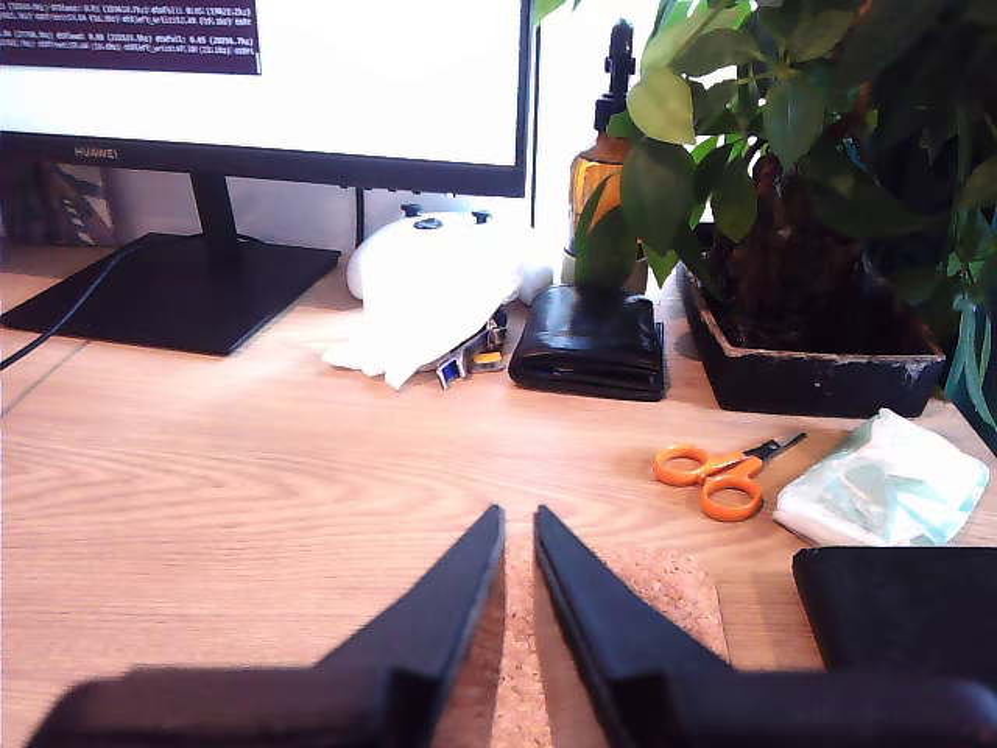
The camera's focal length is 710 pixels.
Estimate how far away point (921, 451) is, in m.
0.352
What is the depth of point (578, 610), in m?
0.091
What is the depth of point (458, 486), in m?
0.355
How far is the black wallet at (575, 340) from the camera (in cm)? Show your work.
Physical span ≈ 8.8 cm
Edges: (522, 334), (663, 350)
Apparent span = √((663 − 522)² + (350 − 334)²) = 142 px
Distance = focal length × physical span / apparent span = 710 × 8.8 / 142 = 44.0 cm
